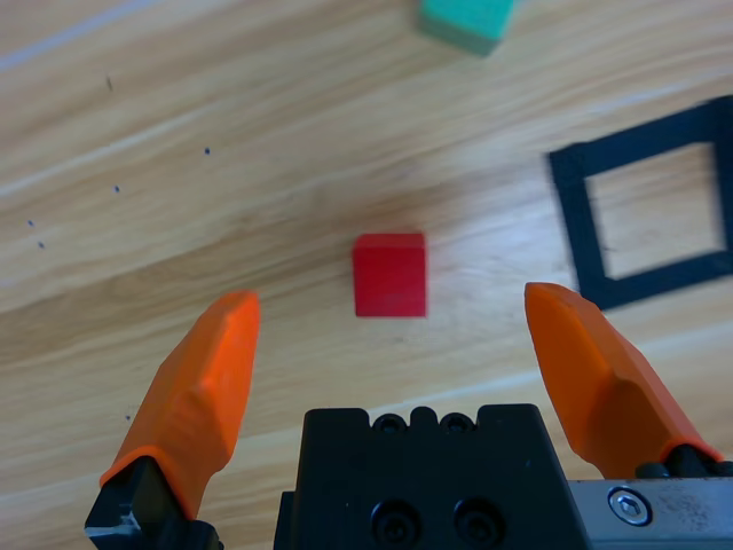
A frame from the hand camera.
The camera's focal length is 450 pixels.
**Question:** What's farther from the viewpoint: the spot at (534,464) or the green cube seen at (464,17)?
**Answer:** green cube seen at (464,17)

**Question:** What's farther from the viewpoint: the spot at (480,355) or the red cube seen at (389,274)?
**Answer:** spot at (480,355)

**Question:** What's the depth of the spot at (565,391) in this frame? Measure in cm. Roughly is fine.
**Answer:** 12

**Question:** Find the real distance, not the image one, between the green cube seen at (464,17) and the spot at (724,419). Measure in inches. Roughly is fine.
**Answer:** 11

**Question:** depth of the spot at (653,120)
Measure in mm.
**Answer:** 243

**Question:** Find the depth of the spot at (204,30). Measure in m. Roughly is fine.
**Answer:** 0.26

